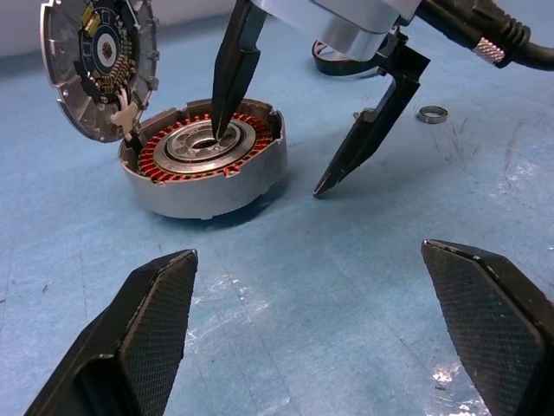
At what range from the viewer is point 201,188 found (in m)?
0.158

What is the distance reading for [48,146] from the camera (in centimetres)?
26.9

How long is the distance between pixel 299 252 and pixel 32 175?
205 mm

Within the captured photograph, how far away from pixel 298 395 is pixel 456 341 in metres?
0.059

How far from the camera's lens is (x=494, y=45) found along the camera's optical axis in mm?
117

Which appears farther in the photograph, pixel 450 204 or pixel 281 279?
pixel 450 204

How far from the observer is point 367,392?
0.117 m

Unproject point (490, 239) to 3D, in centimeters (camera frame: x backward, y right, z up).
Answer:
(-15.7, 9.9, -1.4)

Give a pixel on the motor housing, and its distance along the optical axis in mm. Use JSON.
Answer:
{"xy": [206, 164], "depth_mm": 173}

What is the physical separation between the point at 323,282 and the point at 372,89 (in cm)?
19.5

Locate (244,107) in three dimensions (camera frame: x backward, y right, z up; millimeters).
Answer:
(-214, -20, 64)

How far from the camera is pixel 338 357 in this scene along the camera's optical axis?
0.126 meters

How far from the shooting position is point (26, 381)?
5.08 inches

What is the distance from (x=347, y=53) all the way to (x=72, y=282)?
15.7 cm

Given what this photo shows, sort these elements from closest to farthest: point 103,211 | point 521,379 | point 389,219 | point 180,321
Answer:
point 521,379
point 180,321
point 389,219
point 103,211

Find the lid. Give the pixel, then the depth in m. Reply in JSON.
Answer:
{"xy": [97, 66], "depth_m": 0.162}

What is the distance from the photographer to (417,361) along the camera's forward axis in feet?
0.404

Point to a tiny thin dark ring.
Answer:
[433, 113]

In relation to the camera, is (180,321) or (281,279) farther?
(281,279)

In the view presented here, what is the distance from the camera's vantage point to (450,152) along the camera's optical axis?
20.7 centimetres
